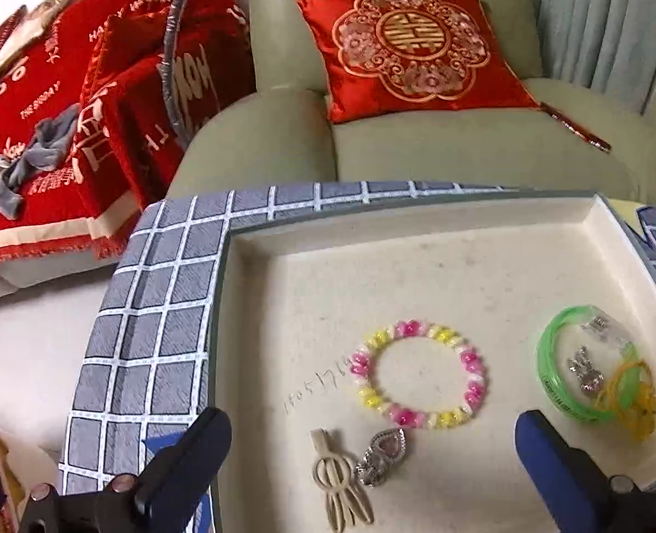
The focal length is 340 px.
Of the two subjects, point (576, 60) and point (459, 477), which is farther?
point (576, 60)

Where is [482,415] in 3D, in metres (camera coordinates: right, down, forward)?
(0.081, 0.078, 0.155)

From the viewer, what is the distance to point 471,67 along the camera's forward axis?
547 mm

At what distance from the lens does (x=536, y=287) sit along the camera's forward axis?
0.657 feet

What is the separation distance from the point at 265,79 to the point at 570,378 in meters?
0.89

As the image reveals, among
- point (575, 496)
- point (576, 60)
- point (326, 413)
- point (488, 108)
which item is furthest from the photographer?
point (576, 60)

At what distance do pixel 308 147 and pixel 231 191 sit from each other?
0.736ft

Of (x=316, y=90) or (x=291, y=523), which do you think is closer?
(x=291, y=523)

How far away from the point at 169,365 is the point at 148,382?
2.1 cm

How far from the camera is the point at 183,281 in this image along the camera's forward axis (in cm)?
25.3

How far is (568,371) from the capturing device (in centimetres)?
15.9

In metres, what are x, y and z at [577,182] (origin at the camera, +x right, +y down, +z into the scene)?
(0.355, -0.137, 0.392)

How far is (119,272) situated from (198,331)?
116 mm

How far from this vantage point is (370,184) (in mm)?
285

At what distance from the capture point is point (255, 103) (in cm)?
57.9

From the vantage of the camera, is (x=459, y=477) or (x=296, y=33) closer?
(x=459, y=477)

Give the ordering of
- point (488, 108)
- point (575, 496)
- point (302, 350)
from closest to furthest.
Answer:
1. point (575, 496)
2. point (302, 350)
3. point (488, 108)

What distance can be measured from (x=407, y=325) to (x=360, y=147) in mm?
406

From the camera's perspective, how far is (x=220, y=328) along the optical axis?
185 mm

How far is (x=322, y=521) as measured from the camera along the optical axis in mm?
134

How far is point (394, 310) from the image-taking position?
204 millimetres

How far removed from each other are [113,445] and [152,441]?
0.04 m

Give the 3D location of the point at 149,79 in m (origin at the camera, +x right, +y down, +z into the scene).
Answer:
(-0.380, -0.398, 0.568)
